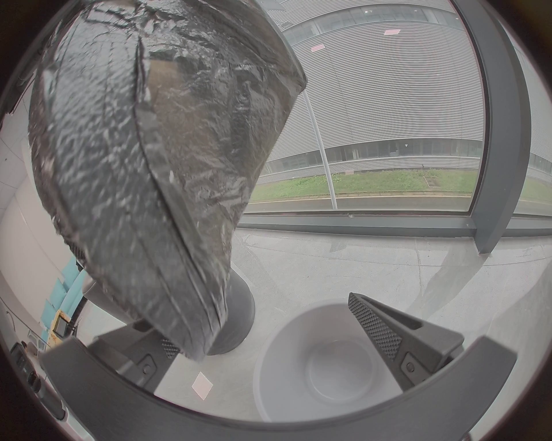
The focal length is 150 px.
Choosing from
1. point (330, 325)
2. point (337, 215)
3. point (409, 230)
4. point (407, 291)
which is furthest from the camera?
point (337, 215)

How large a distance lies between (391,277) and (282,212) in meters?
0.574

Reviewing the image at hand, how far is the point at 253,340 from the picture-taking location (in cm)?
39.9

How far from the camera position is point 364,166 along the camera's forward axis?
0.448m

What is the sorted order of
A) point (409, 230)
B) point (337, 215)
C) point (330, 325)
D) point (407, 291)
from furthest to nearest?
1. point (337, 215)
2. point (409, 230)
3. point (407, 291)
4. point (330, 325)

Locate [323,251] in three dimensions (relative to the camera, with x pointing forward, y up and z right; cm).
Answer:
(57.0, -11.9, 18.8)

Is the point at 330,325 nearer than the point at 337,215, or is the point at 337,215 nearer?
the point at 330,325

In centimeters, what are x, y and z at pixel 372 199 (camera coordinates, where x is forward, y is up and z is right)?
(52.0, 8.8, 37.7)

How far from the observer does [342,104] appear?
349 millimetres

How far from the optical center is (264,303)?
492 millimetres

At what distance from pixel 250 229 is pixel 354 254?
0.589 meters

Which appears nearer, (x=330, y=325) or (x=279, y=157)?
(x=330, y=325)

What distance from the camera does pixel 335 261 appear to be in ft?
1.696

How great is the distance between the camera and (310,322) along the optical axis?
8.94 inches

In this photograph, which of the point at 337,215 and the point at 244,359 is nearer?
the point at 244,359

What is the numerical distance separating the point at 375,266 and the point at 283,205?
50.0 cm

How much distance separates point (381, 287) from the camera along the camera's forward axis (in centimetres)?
37.6

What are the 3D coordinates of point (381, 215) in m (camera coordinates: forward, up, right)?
(0.519, 0.024, 0.418)

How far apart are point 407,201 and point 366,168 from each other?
21.2 centimetres

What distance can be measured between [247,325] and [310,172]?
58.8 centimetres

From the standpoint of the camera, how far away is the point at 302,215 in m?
0.719

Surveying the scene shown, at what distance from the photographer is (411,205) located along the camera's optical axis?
0.448 metres

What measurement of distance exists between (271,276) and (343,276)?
27.4cm
